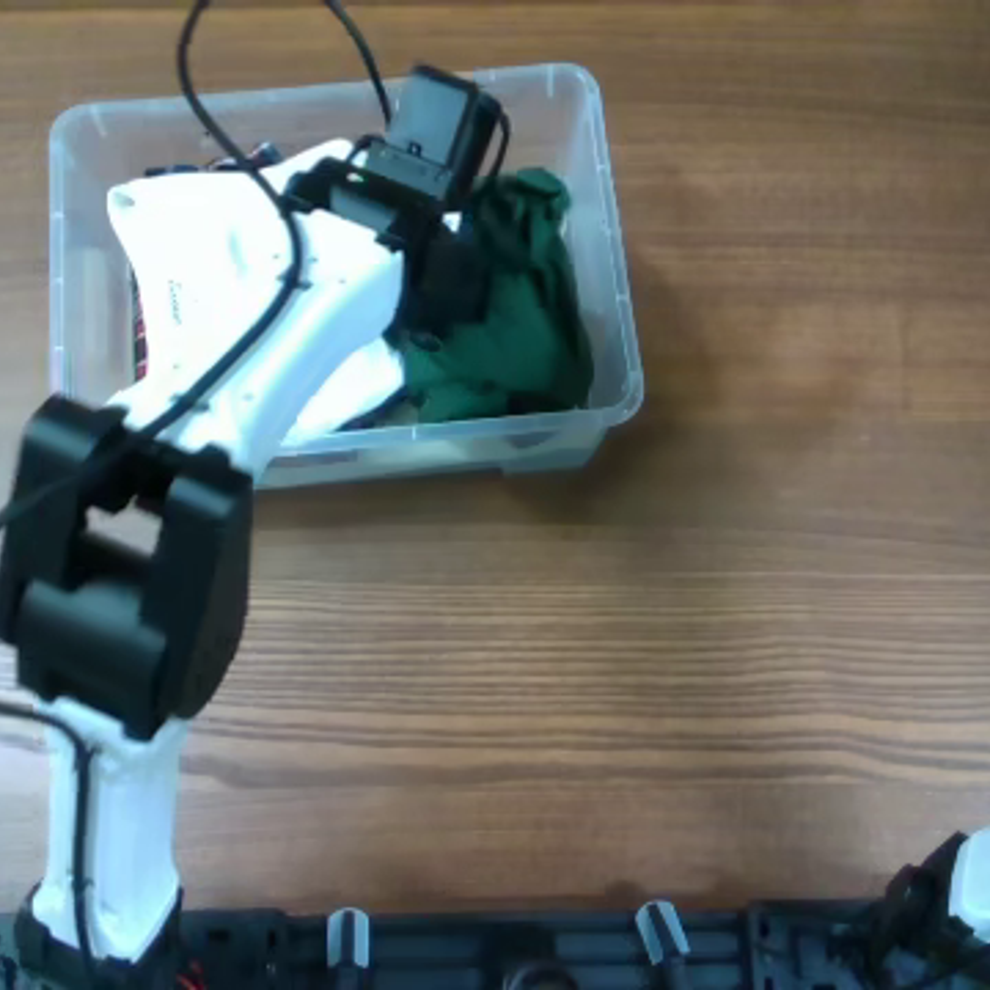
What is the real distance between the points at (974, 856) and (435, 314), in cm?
45.6
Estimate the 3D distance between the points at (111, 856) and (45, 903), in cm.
7.4
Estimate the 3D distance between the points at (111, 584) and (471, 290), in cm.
37.8
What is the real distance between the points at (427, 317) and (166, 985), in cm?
43.6
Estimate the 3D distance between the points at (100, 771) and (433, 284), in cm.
30.4
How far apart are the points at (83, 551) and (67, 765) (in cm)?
11.3
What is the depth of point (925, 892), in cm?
70.5
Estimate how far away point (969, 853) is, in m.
0.683
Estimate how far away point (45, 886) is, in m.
0.650
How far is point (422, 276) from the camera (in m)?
0.661
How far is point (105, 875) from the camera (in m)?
0.622
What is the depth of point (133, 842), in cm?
61.2
